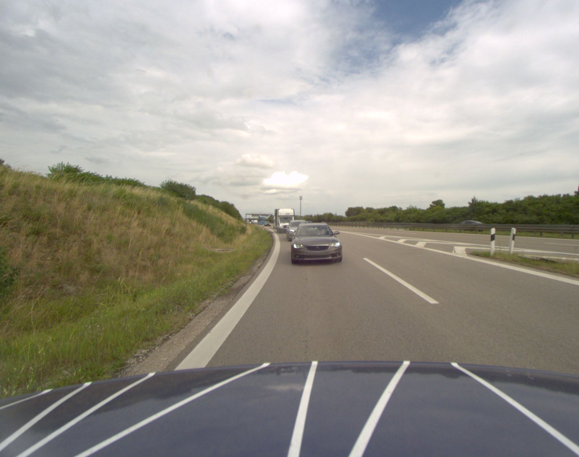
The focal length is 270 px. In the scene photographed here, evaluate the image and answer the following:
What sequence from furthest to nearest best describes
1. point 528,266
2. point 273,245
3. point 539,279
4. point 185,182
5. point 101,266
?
point 185,182 > point 273,245 > point 101,266 > point 528,266 > point 539,279

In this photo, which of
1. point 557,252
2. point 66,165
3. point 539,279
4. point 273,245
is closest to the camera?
point 539,279

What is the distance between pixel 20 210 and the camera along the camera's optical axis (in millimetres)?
9026

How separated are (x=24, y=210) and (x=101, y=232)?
7.34ft

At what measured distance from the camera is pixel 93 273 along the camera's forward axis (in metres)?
8.18

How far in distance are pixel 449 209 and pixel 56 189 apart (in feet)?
196

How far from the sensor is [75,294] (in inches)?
287

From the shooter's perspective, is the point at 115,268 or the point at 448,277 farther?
the point at 115,268

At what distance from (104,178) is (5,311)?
30186 millimetres

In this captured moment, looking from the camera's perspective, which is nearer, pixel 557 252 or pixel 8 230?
pixel 8 230

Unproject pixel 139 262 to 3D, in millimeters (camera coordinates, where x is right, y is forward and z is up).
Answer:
(-5391, 10536, -1235)

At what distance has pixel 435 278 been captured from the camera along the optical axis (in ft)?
22.9

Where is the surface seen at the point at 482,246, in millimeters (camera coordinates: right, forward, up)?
(10197, 13330, -971)

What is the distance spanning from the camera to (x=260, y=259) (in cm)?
1287

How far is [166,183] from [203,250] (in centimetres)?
5359

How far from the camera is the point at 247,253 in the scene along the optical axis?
46.0 feet

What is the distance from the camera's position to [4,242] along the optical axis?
7.27 m

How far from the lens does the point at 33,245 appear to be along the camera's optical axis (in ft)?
25.9

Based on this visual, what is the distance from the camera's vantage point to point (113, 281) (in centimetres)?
848

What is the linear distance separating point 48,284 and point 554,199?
5205 centimetres

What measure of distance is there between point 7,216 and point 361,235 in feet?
74.0

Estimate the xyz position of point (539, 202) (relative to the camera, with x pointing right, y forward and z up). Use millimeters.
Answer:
(38014, 37389, 3988)
